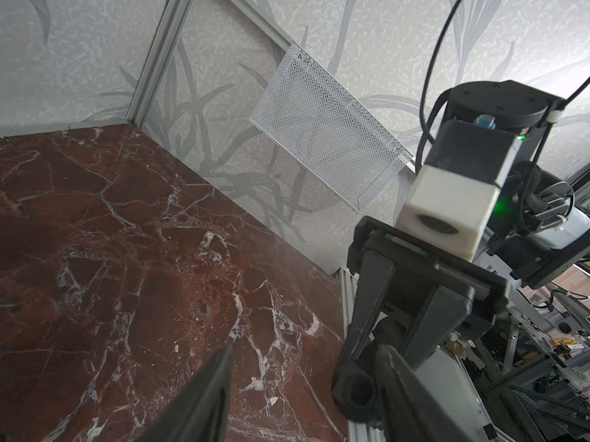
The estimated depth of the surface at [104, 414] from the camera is 25.8 cm.
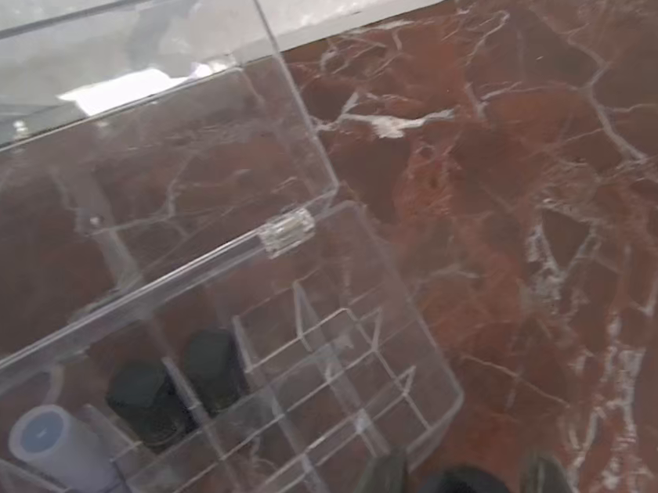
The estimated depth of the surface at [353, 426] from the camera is 28.5 cm.
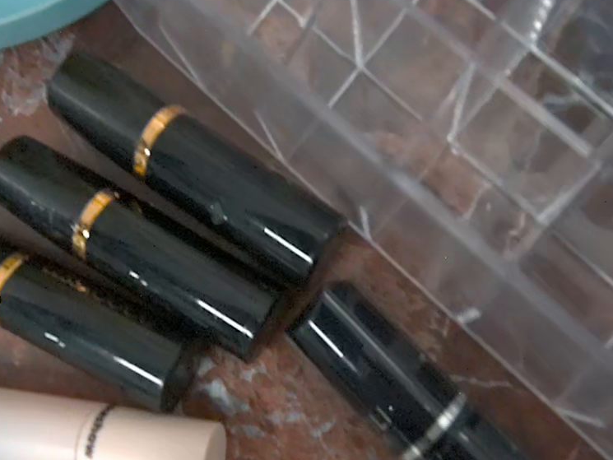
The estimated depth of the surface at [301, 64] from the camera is 15.1 cm.
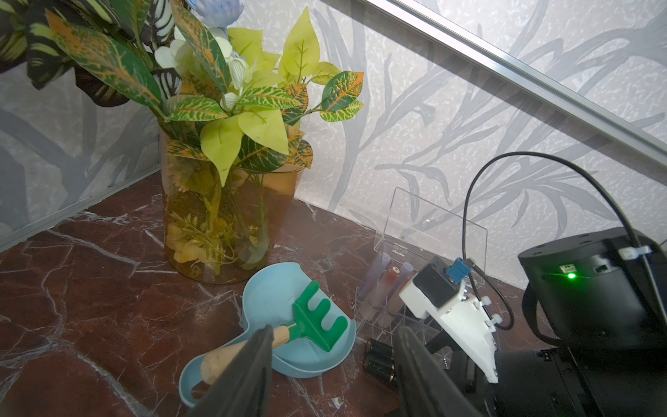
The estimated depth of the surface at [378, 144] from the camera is 53.0 cm.
